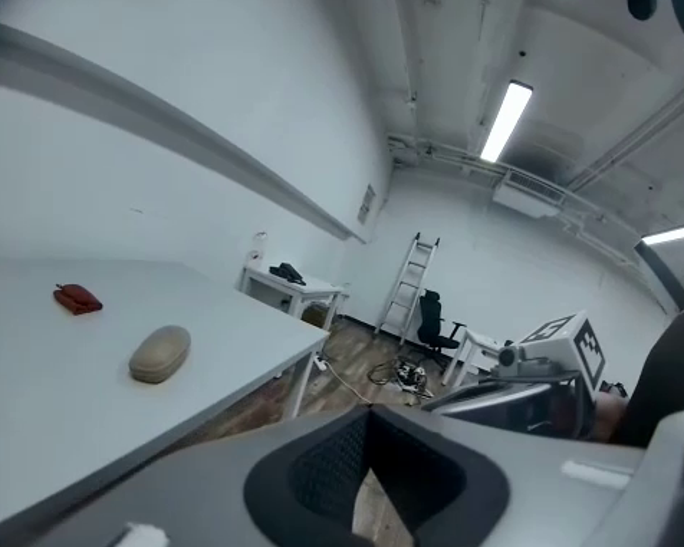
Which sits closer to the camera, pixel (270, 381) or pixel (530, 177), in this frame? Pixel (270, 381) is closest.
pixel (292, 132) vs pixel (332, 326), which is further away Looks like pixel (332, 326).
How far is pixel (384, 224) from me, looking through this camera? Close to 3.72 metres.
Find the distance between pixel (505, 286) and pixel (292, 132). approx 3.56 metres
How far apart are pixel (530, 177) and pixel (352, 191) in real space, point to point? I get 2.47 metres.
